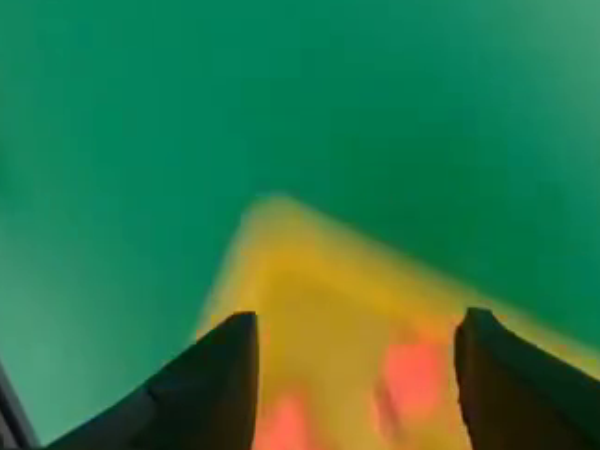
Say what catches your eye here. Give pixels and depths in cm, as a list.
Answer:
- yellow bin (319,278): 19.8 cm

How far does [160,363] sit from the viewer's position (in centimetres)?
22.1

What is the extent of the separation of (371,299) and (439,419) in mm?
44

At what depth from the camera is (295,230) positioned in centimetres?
19.8

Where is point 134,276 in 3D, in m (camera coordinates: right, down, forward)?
(-0.060, 0.019, 0.219)

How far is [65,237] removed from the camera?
227 mm

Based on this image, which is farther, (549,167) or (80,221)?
(80,221)

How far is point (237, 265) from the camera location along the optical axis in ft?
0.674

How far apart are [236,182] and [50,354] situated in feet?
0.346

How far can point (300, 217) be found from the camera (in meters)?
0.197

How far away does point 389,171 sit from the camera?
0.613 feet

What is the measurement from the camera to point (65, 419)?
0.773ft

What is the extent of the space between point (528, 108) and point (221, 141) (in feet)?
0.318

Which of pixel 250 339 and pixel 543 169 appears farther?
pixel 543 169

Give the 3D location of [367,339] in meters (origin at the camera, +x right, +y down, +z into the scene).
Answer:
(0.022, 0.037, 0.195)

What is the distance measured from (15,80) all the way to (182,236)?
0.088 meters

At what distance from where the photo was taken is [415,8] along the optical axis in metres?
0.180

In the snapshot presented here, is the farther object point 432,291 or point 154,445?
point 432,291
